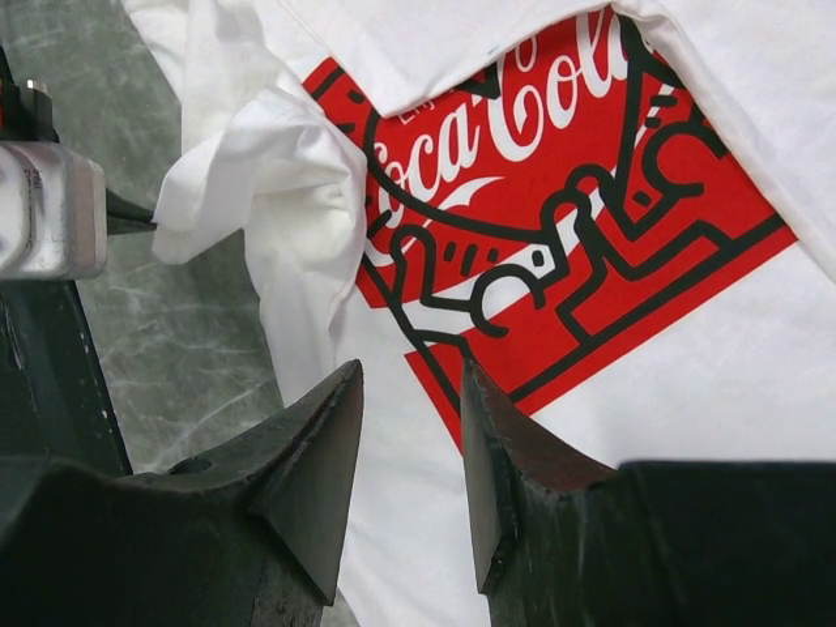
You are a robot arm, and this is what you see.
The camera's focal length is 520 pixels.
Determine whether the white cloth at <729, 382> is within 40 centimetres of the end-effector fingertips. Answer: yes
